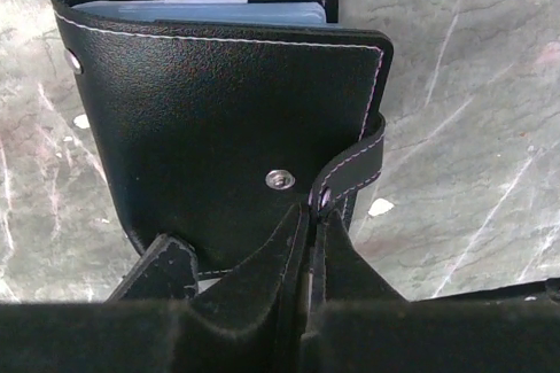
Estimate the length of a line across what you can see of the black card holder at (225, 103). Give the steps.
Physical span ≈ 8.6 cm
Edge pixels: (96, 142), (391, 49)
Apparent span = √((391 − 96)² + (142 − 49)²) = 309 px
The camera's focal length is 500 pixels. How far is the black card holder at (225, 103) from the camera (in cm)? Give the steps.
Distance from the camera = focal length × physical span ÷ apparent span = 500 × 8.6 ÷ 309 = 13.9 cm
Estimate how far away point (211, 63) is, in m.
0.12
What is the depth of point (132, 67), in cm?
12.1
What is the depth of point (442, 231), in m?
0.21
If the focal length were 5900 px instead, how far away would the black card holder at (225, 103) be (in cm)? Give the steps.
Distance from the camera = focal length × physical span ÷ apparent span = 5900 × 8.6 ÷ 309 = 164.2 cm
